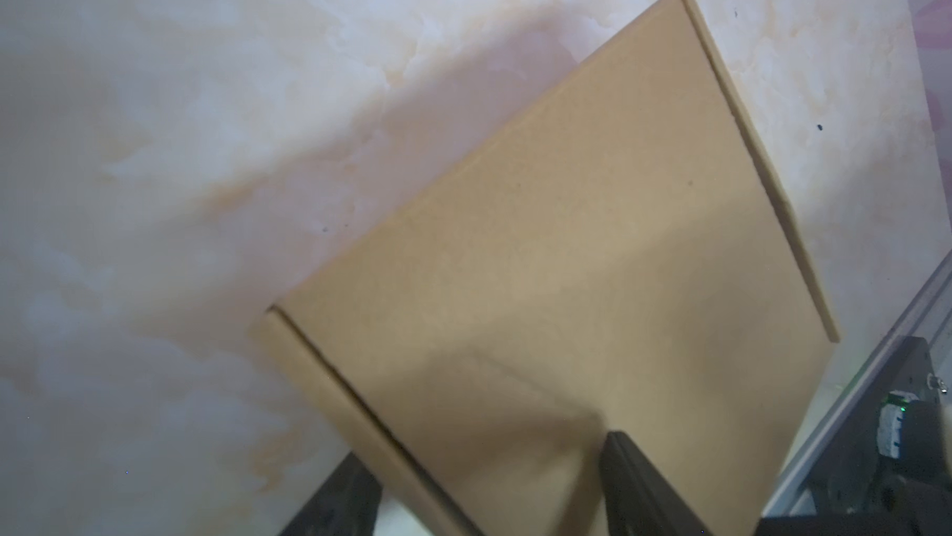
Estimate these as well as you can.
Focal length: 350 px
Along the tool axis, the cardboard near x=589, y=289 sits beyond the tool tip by 15 mm.
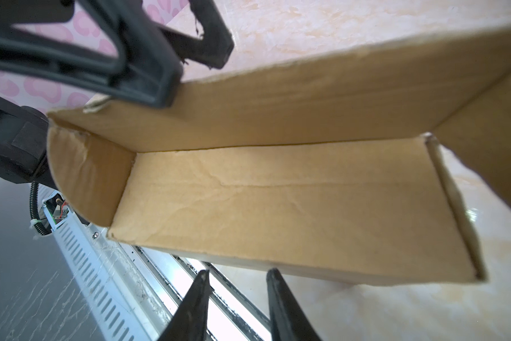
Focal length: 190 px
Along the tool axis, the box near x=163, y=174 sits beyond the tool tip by 33 mm.
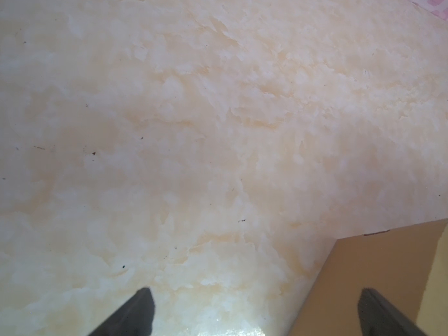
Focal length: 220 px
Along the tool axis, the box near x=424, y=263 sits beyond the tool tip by 60 mm.
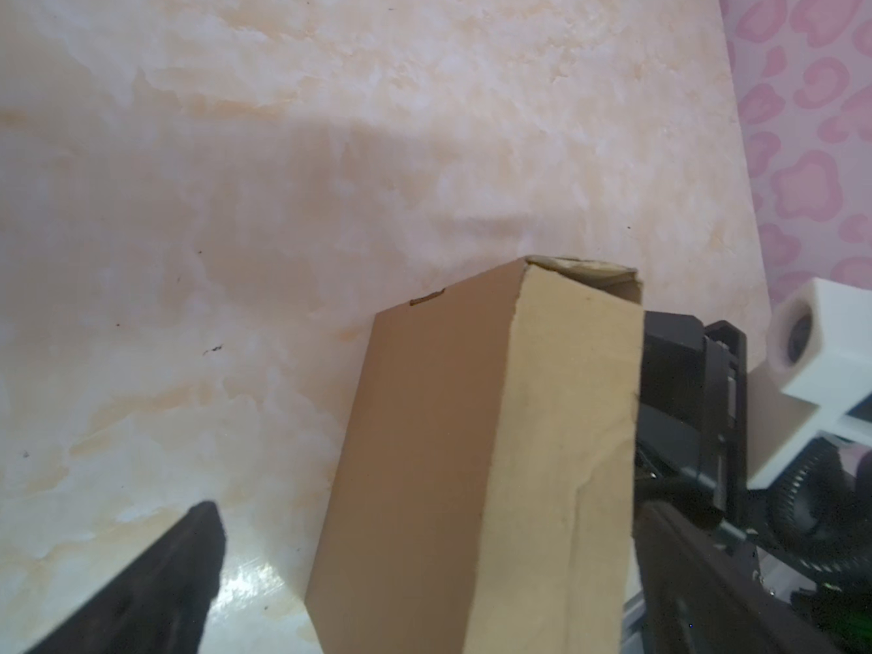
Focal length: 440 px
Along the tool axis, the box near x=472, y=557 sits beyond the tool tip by 13 mm.
